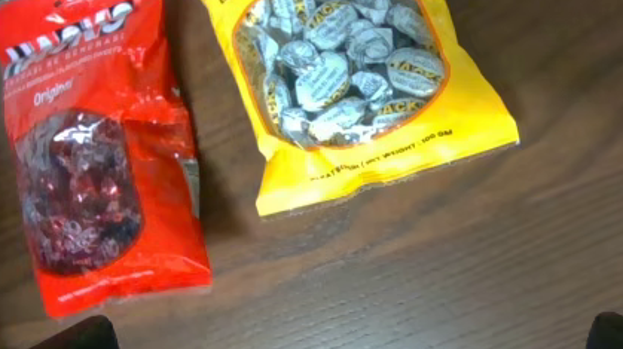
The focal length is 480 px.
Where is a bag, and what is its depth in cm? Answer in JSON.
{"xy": [73, 33], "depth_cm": 24.1}
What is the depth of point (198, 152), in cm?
24.2
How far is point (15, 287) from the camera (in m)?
0.270
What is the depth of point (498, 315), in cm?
20.4
